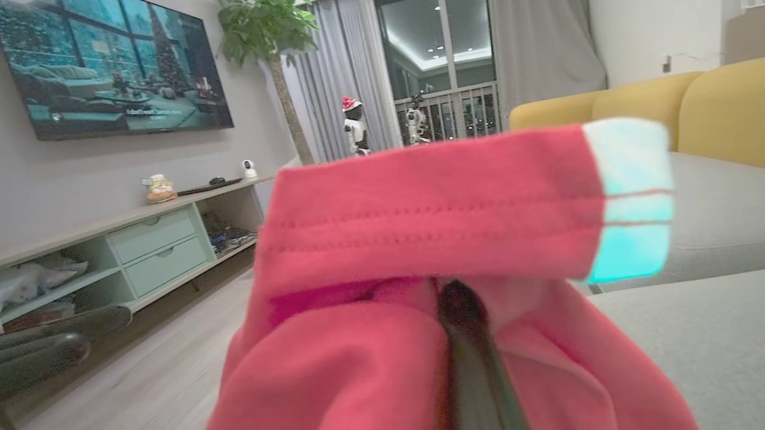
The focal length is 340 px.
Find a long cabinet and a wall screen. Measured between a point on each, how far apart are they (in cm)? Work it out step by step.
Long cabinet: pixel (153, 246), depth: about 152.2 cm
Wall screen: pixel (111, 61), depth: about 167.0 cm
Offset across the image: about 98.3 cm
Depth offset = 167.0 - 152.2 = 14.8 cm
Total distance = sqrt(offset across the image^2 + depth offset^2) = sqrt(98.3^2 + 14.8^2) = 99.4 cm
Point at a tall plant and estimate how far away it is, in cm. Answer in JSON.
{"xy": [261, 13], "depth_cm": 257.8}
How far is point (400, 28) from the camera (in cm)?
393.8
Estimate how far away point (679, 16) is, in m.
1.968
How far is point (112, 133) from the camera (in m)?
1.637
